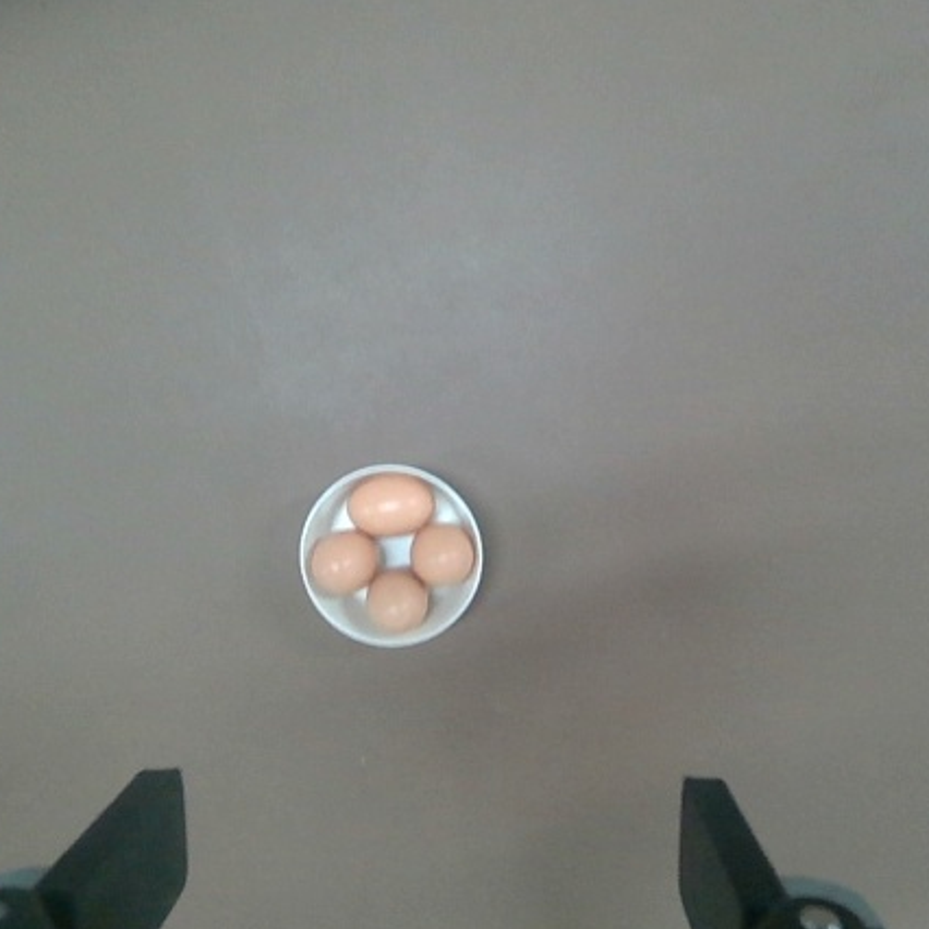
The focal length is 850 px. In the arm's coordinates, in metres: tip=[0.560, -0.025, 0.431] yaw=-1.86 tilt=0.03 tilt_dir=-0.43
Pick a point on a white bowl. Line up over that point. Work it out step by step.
White bowl: at (450, 602)
Where the gripper would land: (471, 528)
Error right in the picture ≈ -0.016 m
Error up in the picture ≈ -0.049 m
Picture right, in the arm's axes = (cos(yaw), sin(yaw)) = (cos(-1.86), sin(-1.86)) = (-0.285, -0.958)
Picture up, in the arm's axes = (-sin(yaw), cos(yaw)) = (0.958, -0.285)
Move = error right * picture right + error up * picture up = -0.016 * (-0.285, -0.958) + (-0.049) * (0.958, -0.285) = (-0.042, 0.029) m
New position = tip + move = (0.560, -0.025) + (-0.042, 0.029) = (0.518, 0.004) m
Length of the move = sqrt((-0.042)^2 + 0.029^2) = 0.051 m
Lined up before the move (within 0.02 m)? 0.051 >= 0.02, so no
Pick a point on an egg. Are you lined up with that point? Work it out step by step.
Egg: at (391, 504)
Where the gripper would land: (471, 528)
Error right in the picture ≈ -0.052 m
Error up in the picture ≈ 0.018 m
Picture right, in the arm's axes = (cos(yaw), sin(yaw)) = (cos(-1.86), sin(-1.86)) = (-0.285, -0.958)
Picture up, in the arm's axes = (-sin(yaw), cos(yaw)) = (0.958, -0.285)
Move = error right * picture right + error up * picture up = -0.052 * (-0.285, -0.958) + 0.018 * (0.958, -0.285) = (0.032, 0.045) m
New position = tip + move = (0.560, -0.025) + (0.032, 0.045) = (0.592, 0.020) m
Length of the move = sqrt(0.032^2 + 0.045^2) = 0.055 m
Lined up (within 0.02 m)? 0.055 >= 0.02, so no
